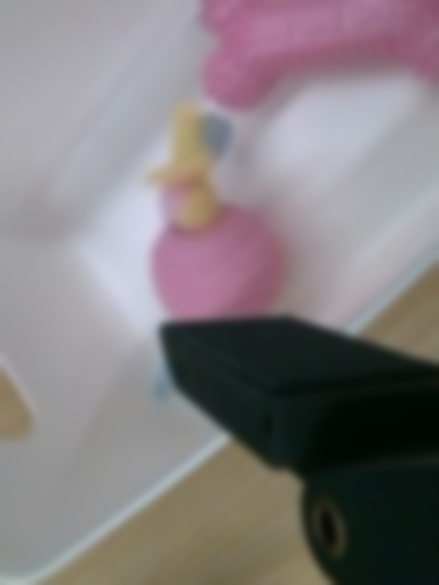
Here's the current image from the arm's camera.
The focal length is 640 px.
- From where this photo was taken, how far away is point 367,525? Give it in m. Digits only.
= 0.065
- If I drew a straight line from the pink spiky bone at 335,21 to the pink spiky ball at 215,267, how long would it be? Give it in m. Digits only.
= 0.109
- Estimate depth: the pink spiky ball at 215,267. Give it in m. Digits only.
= 0.264
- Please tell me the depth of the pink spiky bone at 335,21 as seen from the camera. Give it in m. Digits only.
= 0.241
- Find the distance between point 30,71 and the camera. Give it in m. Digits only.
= 0.270
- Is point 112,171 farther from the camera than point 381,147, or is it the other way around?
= point 112,171
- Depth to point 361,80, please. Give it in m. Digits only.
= 0.269
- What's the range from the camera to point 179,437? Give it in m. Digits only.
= 0.286
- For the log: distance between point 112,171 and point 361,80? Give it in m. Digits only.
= 0.135
